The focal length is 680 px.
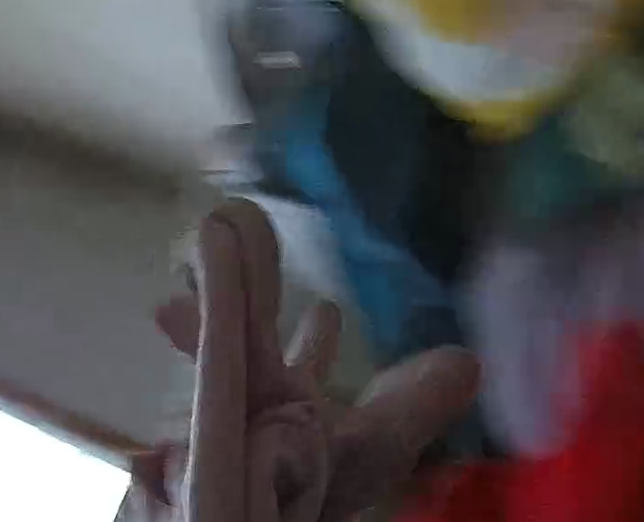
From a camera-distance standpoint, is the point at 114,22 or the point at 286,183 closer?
the point at 286,183

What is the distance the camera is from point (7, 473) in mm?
1838

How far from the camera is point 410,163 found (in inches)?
22.29

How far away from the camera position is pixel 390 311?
2.255 ft

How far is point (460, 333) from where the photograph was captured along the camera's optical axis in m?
0.591

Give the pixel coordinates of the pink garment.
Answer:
(249, 459)

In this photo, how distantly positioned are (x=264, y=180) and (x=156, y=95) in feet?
2.707

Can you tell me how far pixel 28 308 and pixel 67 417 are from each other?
346 mm

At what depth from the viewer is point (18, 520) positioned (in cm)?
179.6

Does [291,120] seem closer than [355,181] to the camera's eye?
No

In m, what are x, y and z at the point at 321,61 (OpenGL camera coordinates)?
(0.003, 0.201, -0.664)

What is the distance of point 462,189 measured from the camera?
21.78 inches

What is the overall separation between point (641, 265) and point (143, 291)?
1.691 m

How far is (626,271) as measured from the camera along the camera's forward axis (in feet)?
1.193

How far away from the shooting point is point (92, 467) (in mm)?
1875

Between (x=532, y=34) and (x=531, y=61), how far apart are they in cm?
2.3

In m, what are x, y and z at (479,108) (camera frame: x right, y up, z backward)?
(0.112, 0.110, -0.468)

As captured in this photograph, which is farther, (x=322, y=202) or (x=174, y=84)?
(x=174, y=84)
